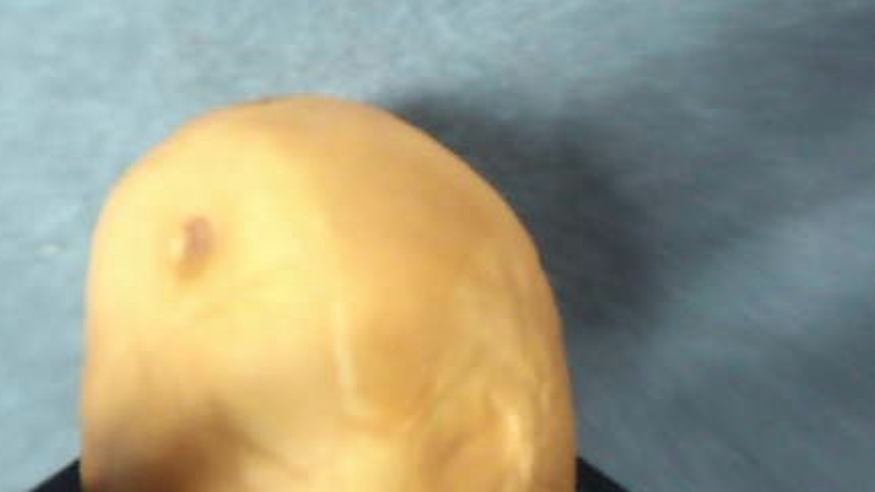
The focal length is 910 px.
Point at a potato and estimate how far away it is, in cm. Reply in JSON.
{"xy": [331, 418], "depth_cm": 8.0}
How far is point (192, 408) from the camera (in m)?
0.09
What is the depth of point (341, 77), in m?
0.14
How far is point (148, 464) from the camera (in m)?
0.09
